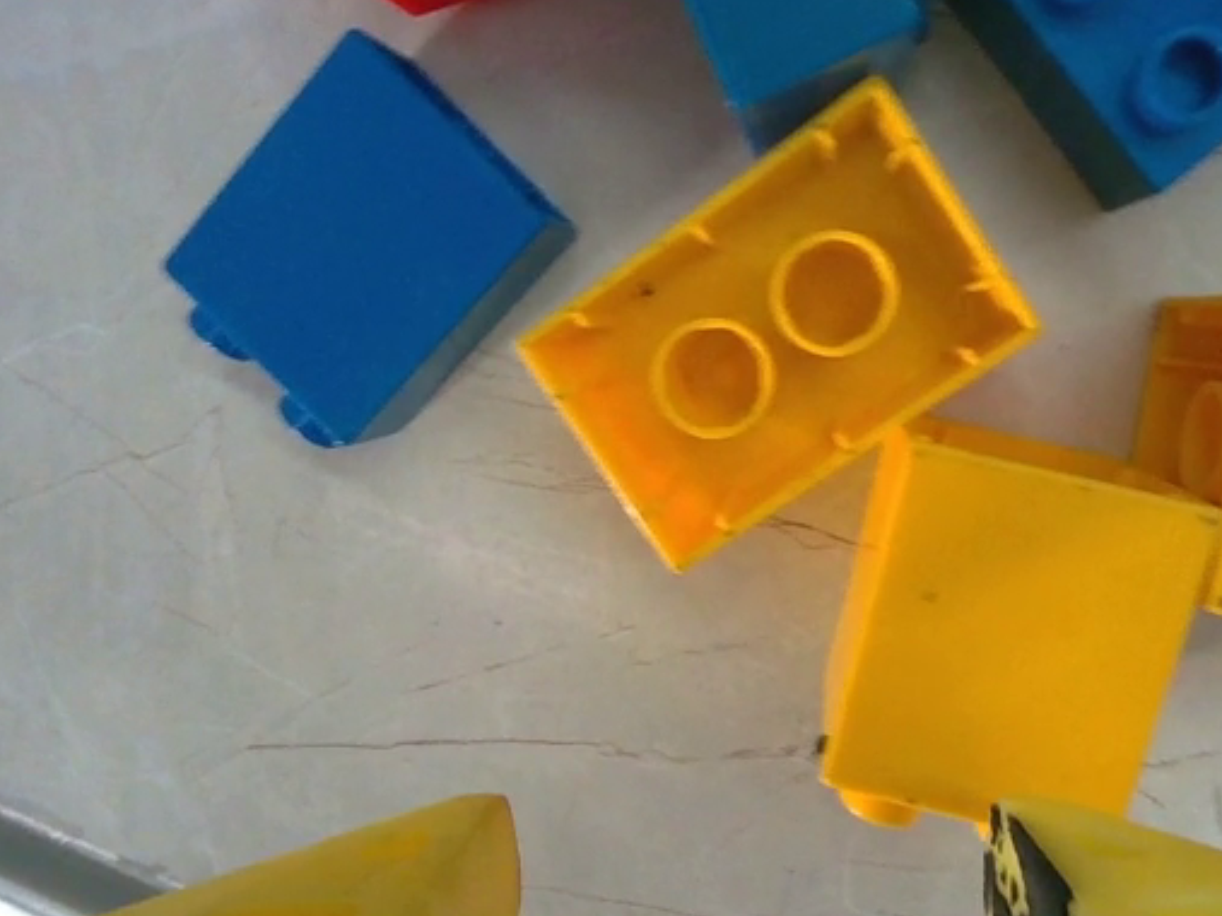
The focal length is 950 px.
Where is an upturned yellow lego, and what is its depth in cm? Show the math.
Location: (777, 316)
Edges: (590, 457), (960, 203)
Size in pixels = √((960 - 590)² + (457 - 203)²) = 449 px
Physical size ≈ 4.7 cm
Distance from the camera = focal length · physical size / size in pixels = 950 · 4.7 / 449 = 9.9 cm
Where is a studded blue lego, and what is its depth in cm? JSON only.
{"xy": [1184, 15], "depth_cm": 9.4}
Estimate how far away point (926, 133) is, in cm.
11.7
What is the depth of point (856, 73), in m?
0.093
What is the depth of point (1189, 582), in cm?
9.3
